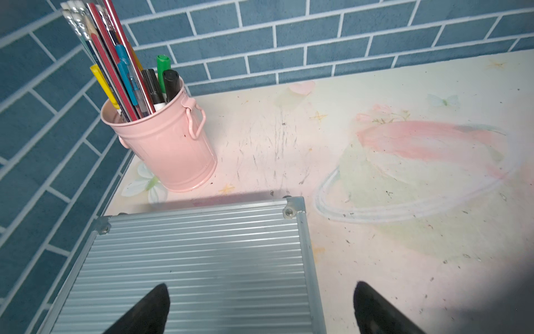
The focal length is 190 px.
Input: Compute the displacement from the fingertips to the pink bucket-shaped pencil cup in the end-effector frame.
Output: Left: 4.1 in, up: 0.4 in and forward: 5.7 in
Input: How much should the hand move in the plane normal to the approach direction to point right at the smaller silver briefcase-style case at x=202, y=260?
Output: Left: 2.1 in and down: 2.0 in
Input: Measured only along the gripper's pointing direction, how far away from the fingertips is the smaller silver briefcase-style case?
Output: 2.0 in
